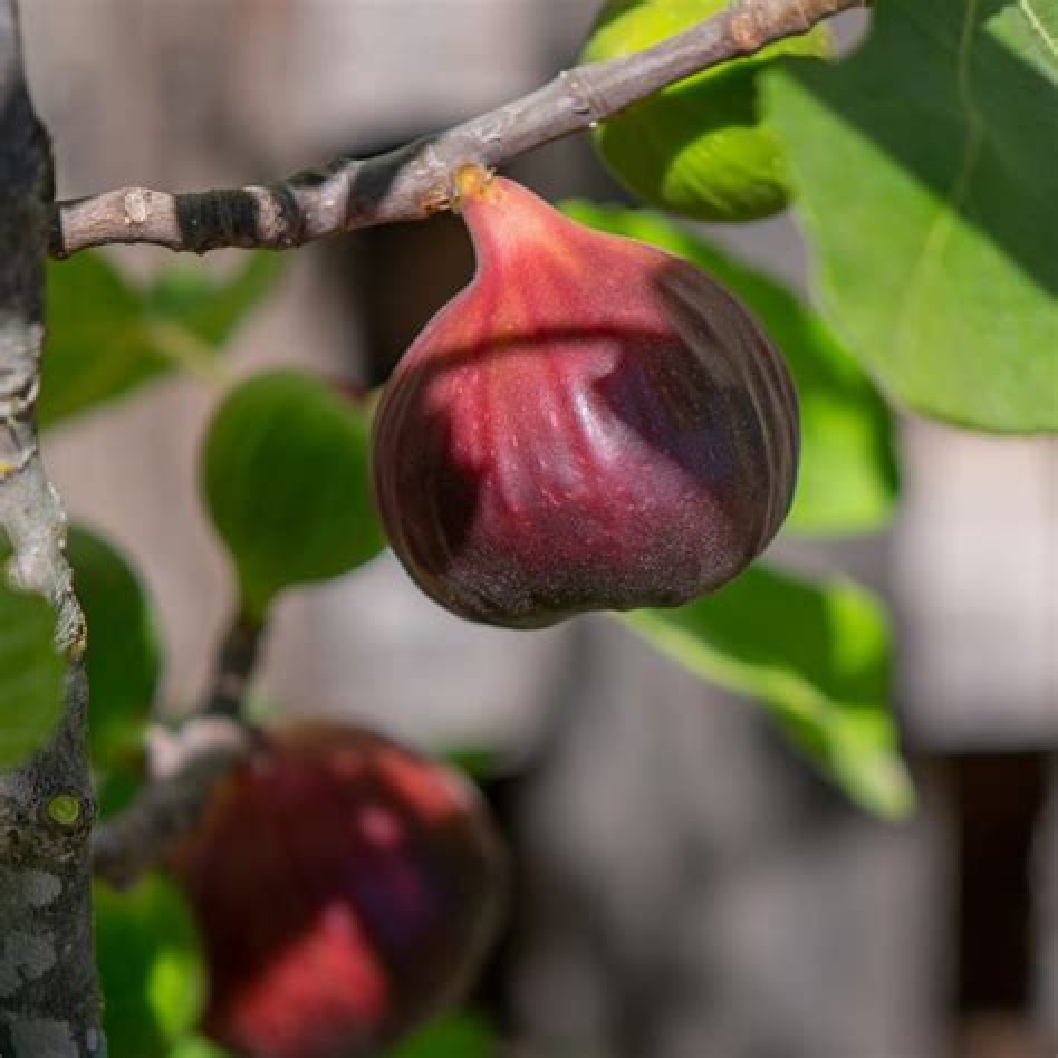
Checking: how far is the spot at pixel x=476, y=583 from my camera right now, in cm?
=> 37.3 centimetres
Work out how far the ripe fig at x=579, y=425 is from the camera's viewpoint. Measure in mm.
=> 364 millimetres
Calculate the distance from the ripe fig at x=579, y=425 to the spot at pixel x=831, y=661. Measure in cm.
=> 16.5 centimetres
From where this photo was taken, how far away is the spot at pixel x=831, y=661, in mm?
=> 520 millimetres
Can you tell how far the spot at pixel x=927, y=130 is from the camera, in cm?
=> 38.6 centimetres
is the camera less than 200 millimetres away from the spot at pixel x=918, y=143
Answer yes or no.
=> no
